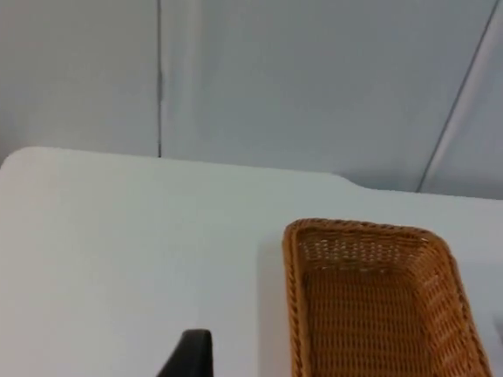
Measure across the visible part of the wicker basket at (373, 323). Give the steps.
Actual size ≈ 18.2 cm
Edge pixels: (288, 318), (472, 318)
Size in pixels = 472 - 288 = 184 px
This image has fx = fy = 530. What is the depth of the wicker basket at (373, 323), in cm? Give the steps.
Depth = focal length * actual size / size in pixels = 530 * 18.2 / 184 = 52.4 cm
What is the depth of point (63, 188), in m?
0.719
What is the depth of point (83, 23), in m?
0.653
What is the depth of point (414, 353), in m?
0.557
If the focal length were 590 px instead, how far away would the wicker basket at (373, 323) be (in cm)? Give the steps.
Depth = focal length * actual size / size in pixels = 590 * 18.2 / 184 = 58.4 cm
